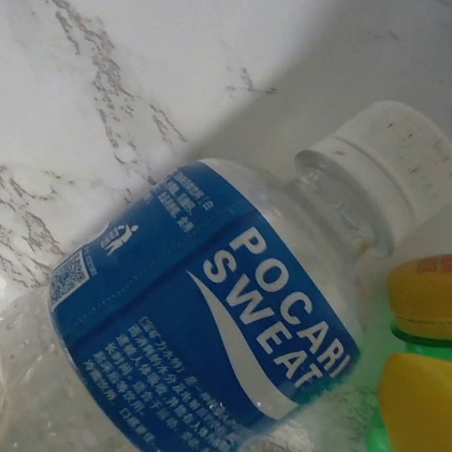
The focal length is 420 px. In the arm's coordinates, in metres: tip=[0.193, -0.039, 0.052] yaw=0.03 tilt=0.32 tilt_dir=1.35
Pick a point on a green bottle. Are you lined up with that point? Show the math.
Green bottle: at (449, 297)
Going straight down, the gripper lands at: (169, 372)
Gap right in the image: about 0.077 m
Gap up in the image: about 0.012 m
Image right, in the arm's axes = (cos(yaw), sin(yaw)) = (cos(0.03), sin(0.03)) = (1.000, 0.030)
Image up, in the arm's axes = (-sin(yaw), cos(yaw)) = (-0.030, 1.000)
Move = gap right * image right + gap up * image up = 0.077 * (1.000, 0.030) + 0.012 * (-0.030, 1.000) = (0.077, 0.014) m
New position = tip + move = (0.193, -0.039) + (0.077, 0.014) = (0.270, -0.025) m
Length of the move = sqrt(0.077^2 + 0.014^2) = 0.078 m
Lined up (within 0.02 m)? 0.078 >= 0.02, so no
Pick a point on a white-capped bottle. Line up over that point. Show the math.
White-capped bottle: at (203, 319)
Going straight down, the gripper lands at: (169, 372)
Gap right in the image: about 0.006 m
Gap up in the image: about 0.016 m
Image right, in the arm's axes = (cos(yaw), sin(yaw)) = (cos(0.03), sin(0.03)) = (1.000, 0.030)
Image up, in the arm's axes = (-sin(yaw), cos(yaw)) = (-0.030, 1.000)
Move = gap right * image right + gap up * image up = 0.006 * (1.000, 0.030) + 0.016 * (-0.030, 1.000) = (0.006, 0.016) m
New position = tip + move = (0.193, -0.039) + (0.006, 0.016) = (0.199, -0.023) m
Length of the move = sqrt(0.006^2 + 0.016^2) = 0.017 m
Lined up before moving (within 0.02 m)? 0.017 < 0.02, so yes
